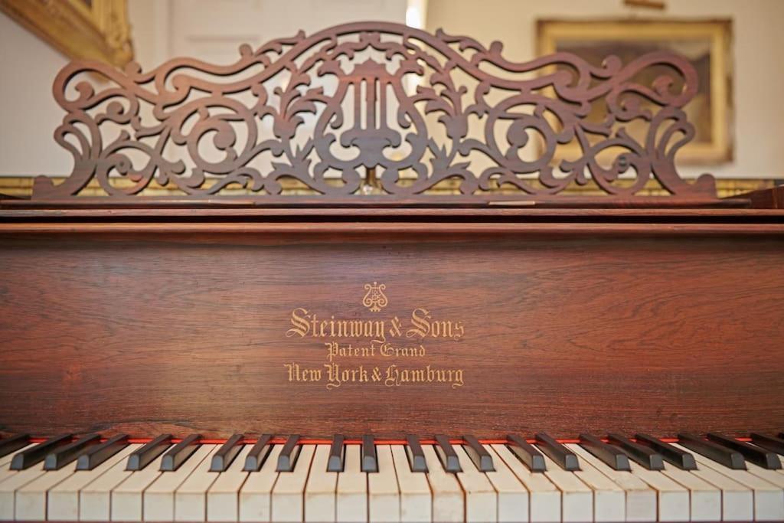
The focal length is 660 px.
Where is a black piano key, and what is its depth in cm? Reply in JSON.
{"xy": [713, 451], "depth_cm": 55.3}
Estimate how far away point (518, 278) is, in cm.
61.5
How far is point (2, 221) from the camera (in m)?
0.593
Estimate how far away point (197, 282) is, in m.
0.610
